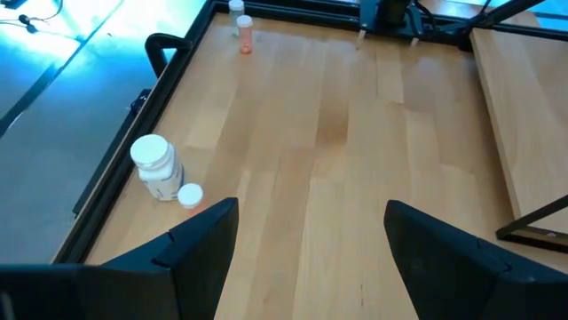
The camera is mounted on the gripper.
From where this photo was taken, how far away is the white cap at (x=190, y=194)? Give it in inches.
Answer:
About 12.2 inches from the camera.
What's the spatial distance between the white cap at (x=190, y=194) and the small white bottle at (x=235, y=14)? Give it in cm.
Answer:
Best guess: 36.9 centimetres.
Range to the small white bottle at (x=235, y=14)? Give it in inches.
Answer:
20.5 inches, roughly.
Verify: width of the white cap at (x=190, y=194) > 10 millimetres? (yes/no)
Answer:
yes
